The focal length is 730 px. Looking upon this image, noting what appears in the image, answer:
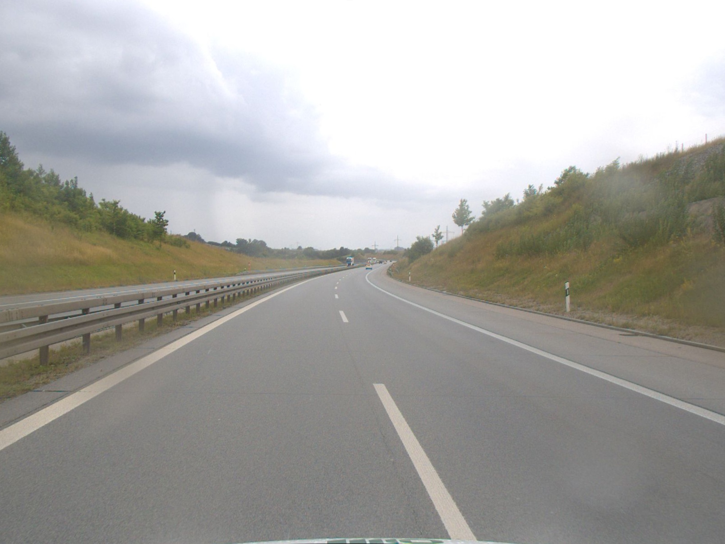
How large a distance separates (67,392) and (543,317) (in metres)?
19.3

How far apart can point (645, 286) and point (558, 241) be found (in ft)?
62.4

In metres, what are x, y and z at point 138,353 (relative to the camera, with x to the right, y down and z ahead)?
(-3.98, 1.38, 12.93)

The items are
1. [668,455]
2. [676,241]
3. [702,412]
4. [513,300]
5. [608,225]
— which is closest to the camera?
[668,455]

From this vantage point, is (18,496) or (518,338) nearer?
(18,496)

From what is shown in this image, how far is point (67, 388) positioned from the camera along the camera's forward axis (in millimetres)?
8899

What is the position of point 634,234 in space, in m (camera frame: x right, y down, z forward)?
(12.22, -1.61, 33.14)

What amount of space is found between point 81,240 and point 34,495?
7974cm

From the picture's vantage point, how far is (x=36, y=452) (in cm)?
593

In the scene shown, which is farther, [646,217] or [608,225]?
[608,225]

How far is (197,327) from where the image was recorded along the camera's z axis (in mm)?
18835

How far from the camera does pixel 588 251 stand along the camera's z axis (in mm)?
38111

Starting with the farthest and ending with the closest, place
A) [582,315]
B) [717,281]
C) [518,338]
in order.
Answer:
[582,315], [717,281], [518,338]

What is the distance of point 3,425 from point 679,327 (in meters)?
16.4

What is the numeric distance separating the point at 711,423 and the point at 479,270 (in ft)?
165

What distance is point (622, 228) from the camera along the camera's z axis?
36.6m

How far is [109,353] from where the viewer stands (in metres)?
13.0

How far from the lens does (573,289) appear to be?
31291 millimetres

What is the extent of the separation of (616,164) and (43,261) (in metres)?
54.3

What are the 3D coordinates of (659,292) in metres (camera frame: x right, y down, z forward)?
(9.67, 0.63, 24.05)

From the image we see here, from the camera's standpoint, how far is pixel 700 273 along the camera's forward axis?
2363 centimetres

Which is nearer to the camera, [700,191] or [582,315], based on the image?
[582,315]

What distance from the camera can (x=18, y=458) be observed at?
18.9 ft
